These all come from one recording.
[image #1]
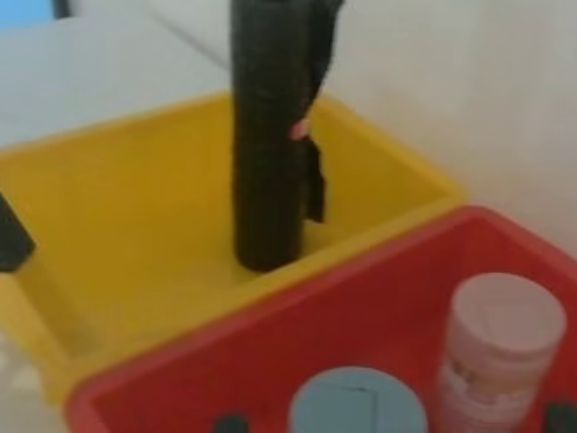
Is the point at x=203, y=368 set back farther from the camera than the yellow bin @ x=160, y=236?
No.
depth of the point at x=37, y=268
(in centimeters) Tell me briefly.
About 41.3 centimetres.
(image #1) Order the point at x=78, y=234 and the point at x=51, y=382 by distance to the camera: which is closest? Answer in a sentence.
That's the point at x=51, y=382.
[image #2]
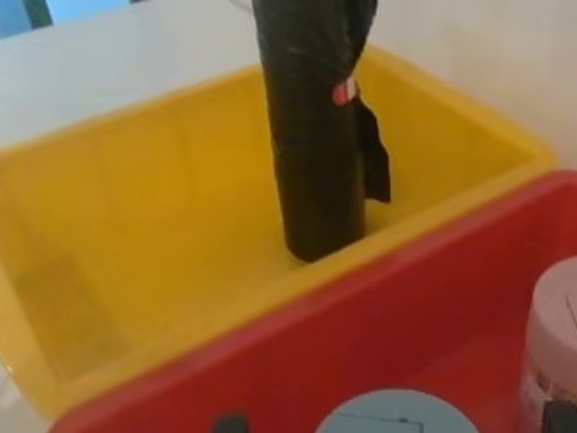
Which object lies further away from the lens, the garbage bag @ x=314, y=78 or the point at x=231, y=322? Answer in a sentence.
The garbage bag @ x=314, y=78 is further.
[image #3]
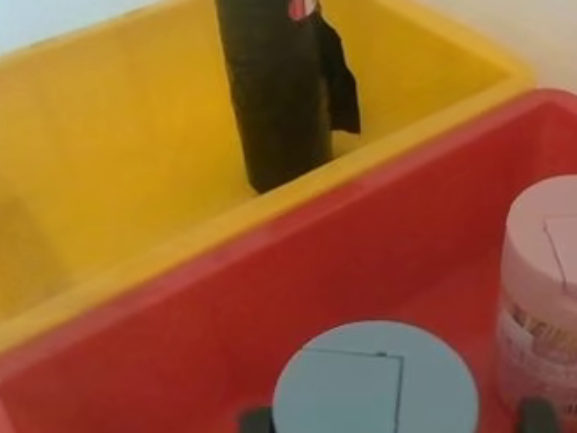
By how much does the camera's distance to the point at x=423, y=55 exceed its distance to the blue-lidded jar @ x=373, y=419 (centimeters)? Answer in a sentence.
The point at x=423, y=55 sits 16.6 centimetres further back.
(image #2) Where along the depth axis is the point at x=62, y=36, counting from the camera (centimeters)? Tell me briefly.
Roughly 62.0 centimetres from the viewpoint.
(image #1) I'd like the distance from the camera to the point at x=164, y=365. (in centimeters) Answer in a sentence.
The point at x=164, y=365 sits about 27.6 centimetres away.
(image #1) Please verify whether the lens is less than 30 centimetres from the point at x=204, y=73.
No.
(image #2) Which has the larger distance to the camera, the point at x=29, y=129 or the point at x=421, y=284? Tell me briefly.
the point at x=29, y=129
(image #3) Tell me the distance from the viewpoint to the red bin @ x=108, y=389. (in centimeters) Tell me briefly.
About 21.6 centimetres.
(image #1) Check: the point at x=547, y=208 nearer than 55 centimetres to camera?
Yes.
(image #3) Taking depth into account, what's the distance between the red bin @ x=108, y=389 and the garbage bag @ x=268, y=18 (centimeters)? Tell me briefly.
Roughly 15.0 centimetres in a straight line.
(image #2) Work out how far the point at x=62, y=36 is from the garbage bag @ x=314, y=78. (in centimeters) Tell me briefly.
Estimated: 39.3 centimetres.
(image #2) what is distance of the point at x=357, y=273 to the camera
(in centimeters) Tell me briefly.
25.6 centimetres, roughly.
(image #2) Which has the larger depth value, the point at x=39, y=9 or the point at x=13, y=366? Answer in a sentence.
The point at x=39, y=9 is further.
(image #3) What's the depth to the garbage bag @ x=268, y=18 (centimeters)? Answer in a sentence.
The garbage bag @ x=268, y=18 sits about 27.7 centimetres away.
